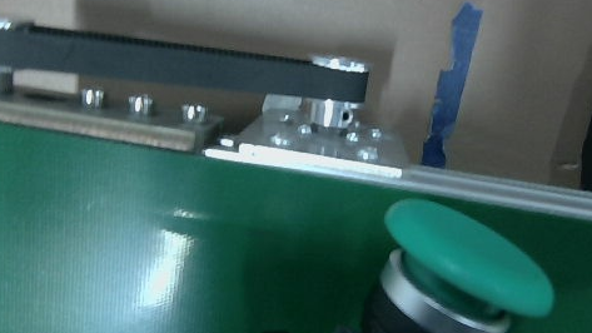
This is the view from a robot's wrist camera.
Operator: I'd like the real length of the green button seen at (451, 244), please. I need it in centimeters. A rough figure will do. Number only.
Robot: 4
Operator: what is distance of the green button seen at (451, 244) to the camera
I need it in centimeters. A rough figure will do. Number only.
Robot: 13
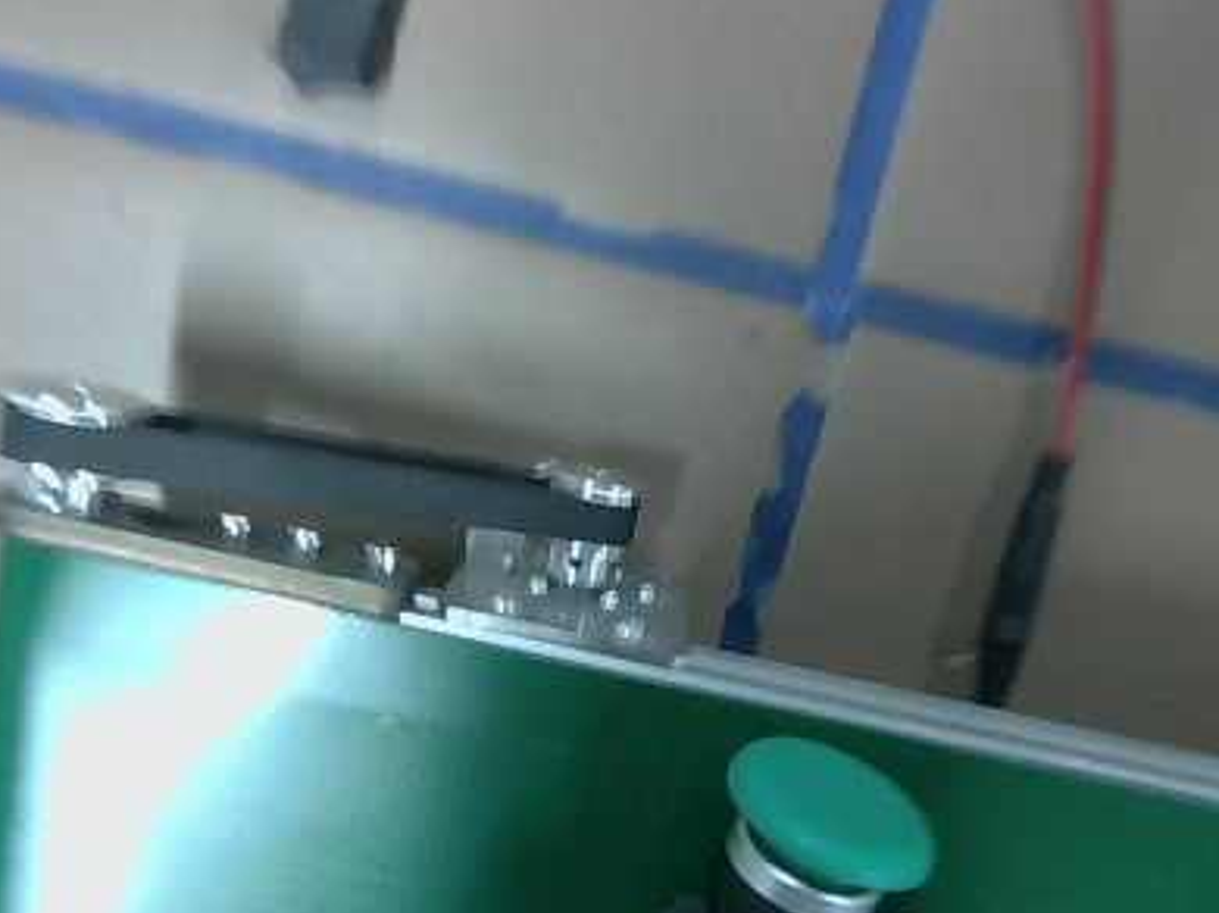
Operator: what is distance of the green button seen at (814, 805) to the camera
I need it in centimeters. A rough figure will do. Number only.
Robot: 25
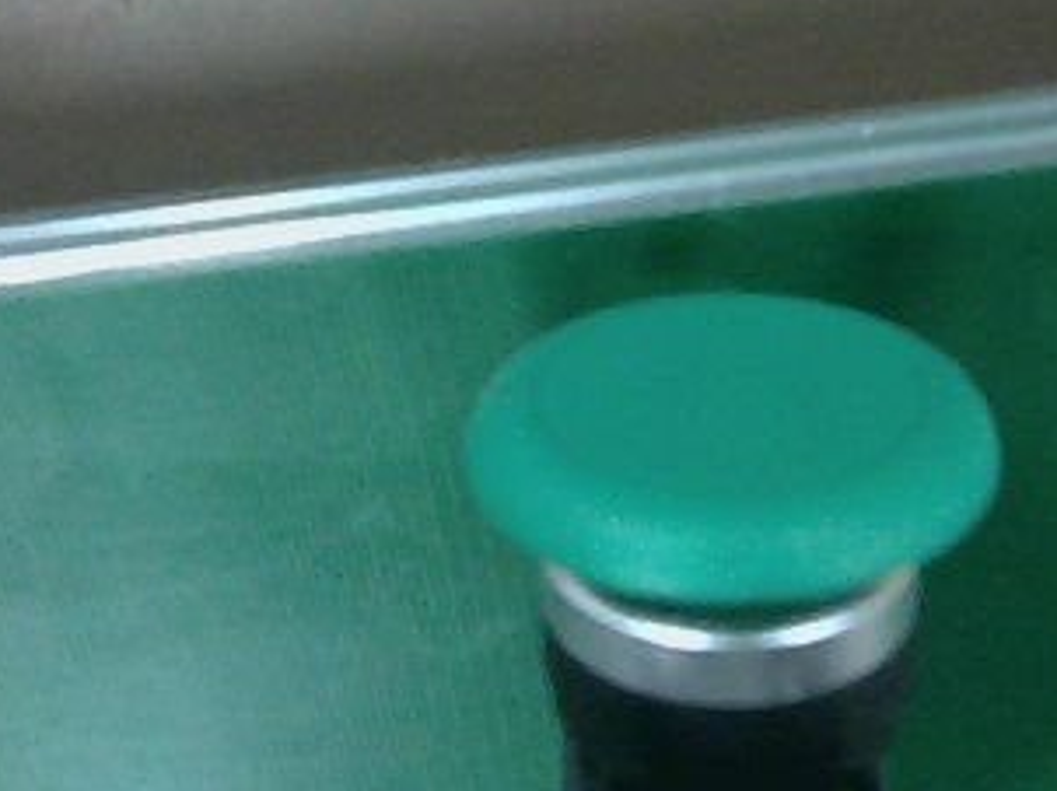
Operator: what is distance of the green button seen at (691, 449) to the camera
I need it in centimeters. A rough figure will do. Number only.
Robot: 13
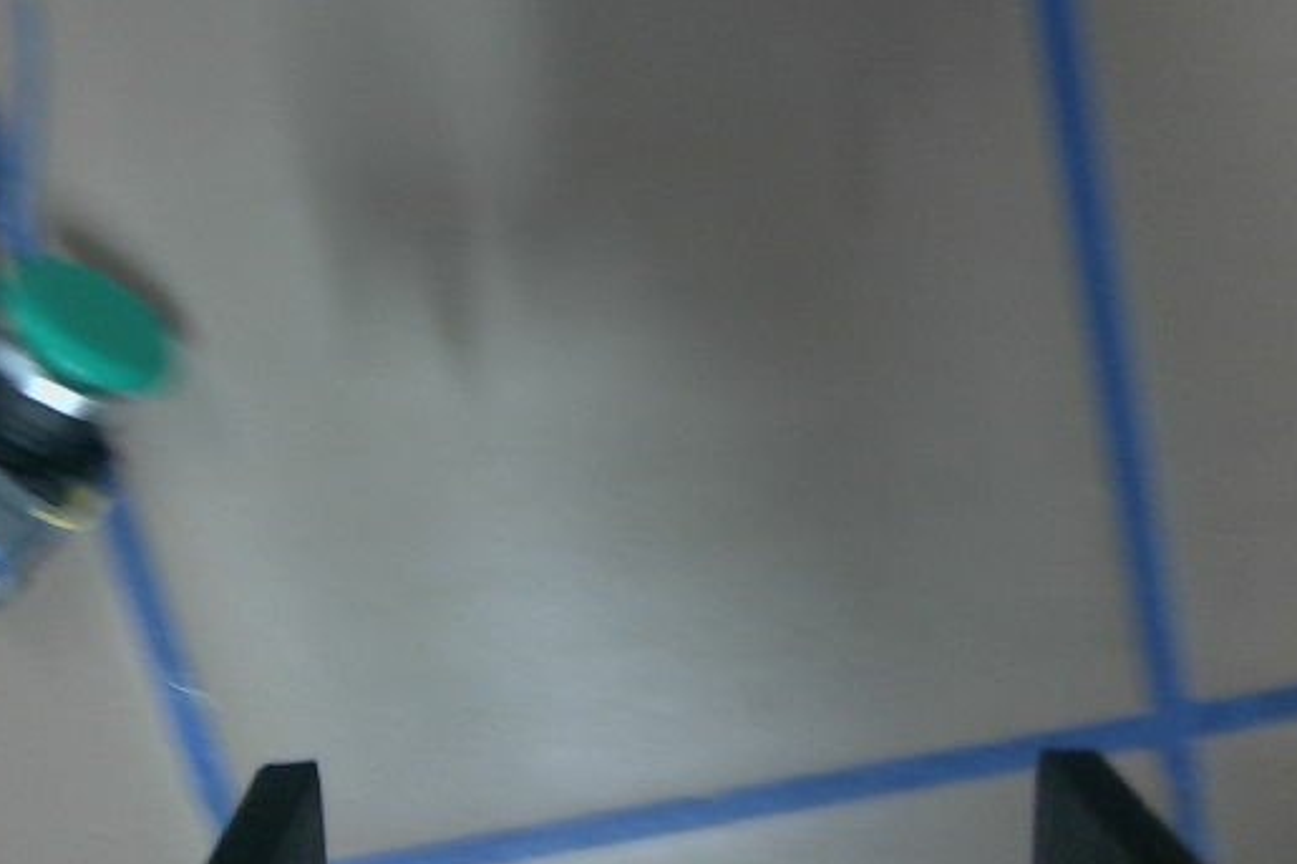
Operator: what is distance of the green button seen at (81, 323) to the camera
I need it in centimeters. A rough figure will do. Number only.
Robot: 27
